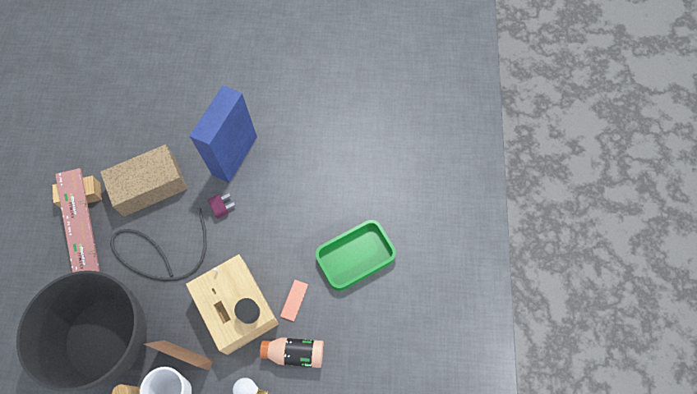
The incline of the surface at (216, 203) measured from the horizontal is 0°.
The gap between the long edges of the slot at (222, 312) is 1.5 cm.
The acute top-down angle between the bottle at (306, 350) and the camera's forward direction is 84°.
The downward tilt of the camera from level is 68°.
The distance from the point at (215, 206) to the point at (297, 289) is 22.9 cm.
